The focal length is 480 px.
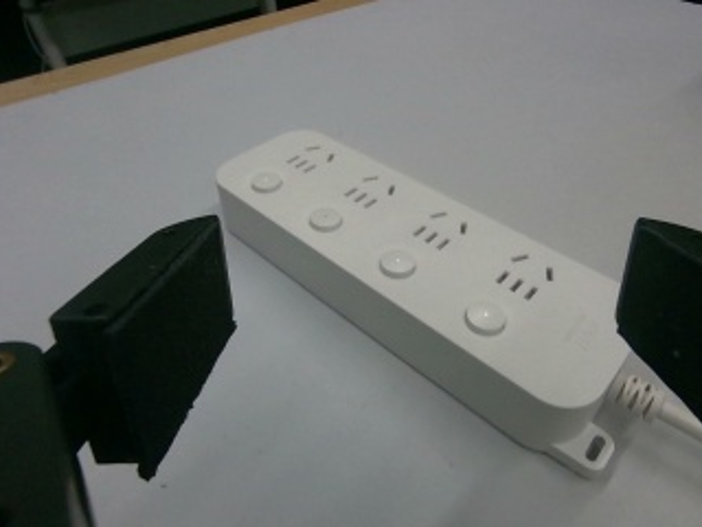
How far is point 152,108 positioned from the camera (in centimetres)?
37.1

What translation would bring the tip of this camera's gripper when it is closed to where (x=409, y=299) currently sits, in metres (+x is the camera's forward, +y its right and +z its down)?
(0.070, 0.003, 0.012)

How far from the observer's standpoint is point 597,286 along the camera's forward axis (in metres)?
0.180

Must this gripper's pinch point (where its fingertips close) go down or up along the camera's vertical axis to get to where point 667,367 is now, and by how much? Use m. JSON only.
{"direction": "down", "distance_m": 0.017}

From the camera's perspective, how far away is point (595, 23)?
1.599 feet

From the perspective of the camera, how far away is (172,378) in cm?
8.1

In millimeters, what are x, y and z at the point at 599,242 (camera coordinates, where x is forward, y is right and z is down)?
(242, 132, -11)

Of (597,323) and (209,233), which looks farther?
(597,323)

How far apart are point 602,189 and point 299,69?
272 millimetres

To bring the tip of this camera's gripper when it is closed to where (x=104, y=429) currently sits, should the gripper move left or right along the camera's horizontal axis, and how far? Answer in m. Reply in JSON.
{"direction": "left", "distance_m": 0.055}

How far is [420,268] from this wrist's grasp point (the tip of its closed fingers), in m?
0.082

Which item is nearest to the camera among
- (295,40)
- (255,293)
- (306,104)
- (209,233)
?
(209,233)

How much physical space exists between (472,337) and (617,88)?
12.48 inches

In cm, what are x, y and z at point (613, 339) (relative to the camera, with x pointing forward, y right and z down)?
(16.2, 9.4, 2.7)

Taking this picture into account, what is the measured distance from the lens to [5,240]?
0.878 feet

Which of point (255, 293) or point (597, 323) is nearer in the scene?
point (597, 323)

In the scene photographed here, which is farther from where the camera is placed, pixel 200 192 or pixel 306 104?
pixel 306 104

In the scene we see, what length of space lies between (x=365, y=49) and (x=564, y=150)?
228mm

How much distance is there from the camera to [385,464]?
168 millimetres

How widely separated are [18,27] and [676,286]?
1979 millimetres

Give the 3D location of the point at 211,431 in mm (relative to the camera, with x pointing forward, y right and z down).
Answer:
(182, -51, 63)

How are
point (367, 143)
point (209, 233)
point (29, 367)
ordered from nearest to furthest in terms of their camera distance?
point (29, 367)
point (209, 233)
point (367, 143)

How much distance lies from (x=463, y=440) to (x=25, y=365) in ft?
0.473

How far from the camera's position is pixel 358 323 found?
208 millimetres

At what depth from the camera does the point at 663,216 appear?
0.835 ft

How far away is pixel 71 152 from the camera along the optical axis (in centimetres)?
33.0

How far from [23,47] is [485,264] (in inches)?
74.74
